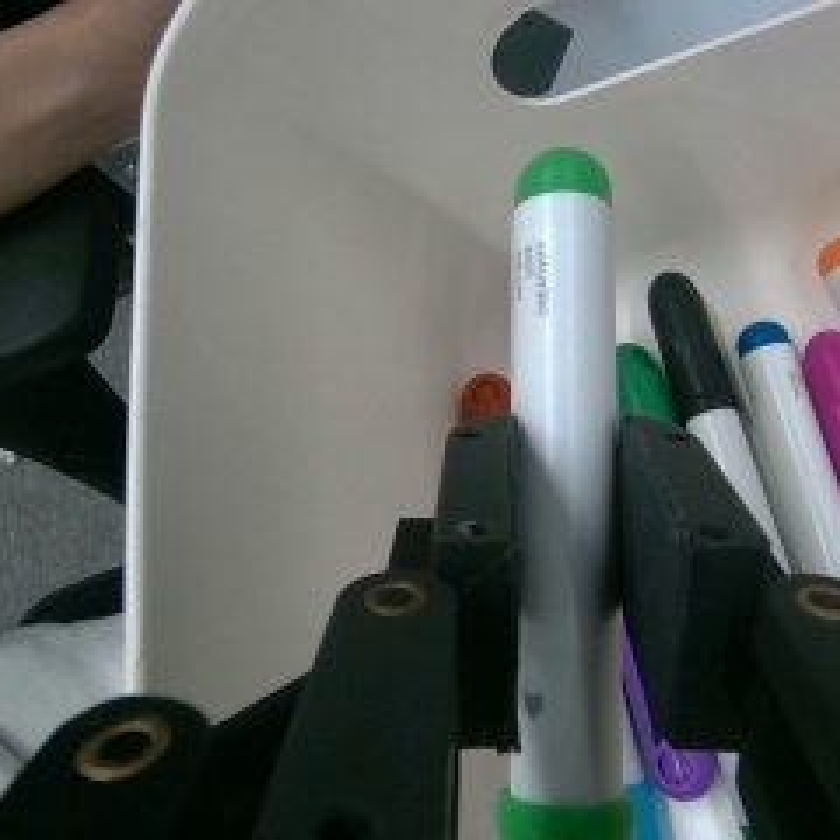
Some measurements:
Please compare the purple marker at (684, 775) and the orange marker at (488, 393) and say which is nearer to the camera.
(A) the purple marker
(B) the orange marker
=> (A) the purple marker
